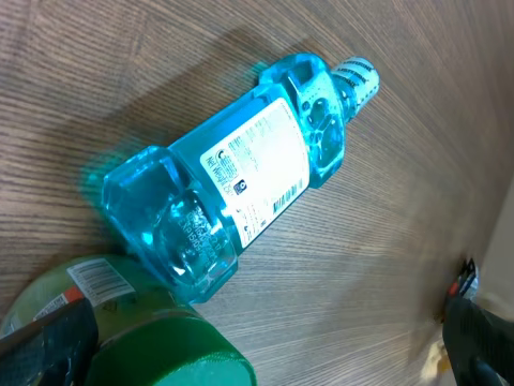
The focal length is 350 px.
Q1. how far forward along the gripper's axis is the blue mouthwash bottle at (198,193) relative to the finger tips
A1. Approximately 0.062 metres.

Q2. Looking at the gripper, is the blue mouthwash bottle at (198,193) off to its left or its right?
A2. Left.

